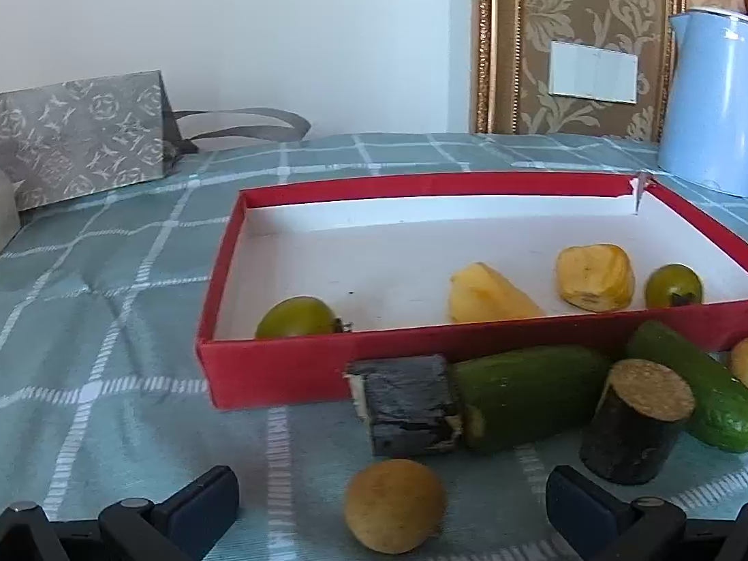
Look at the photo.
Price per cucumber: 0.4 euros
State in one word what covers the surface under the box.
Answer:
Tablecloth
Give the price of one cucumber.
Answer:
One cucumber costs 0.4 euros.
At what distance from the camera does the cut cucumber at 528,396 appear? Report lengths in cm. No need to be exact. Tell me briefly.
Answer:
Close to 17 centimetres.
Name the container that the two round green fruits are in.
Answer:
The red and white box.
Give me the depth of the red box at 276,367. Report lengths in cm. No need to be exact. Tell me briefly.
Answer:
The camera is 19 centimetres from the red box at 276,367.
What's the grasp width for the round brown fruit at 396,513? Report lengths in cm. No need to be exact. Tell me briefly.
Answer:
My estimate is 3 centimetres.
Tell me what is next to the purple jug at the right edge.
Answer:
The jug is light blue, not purple.
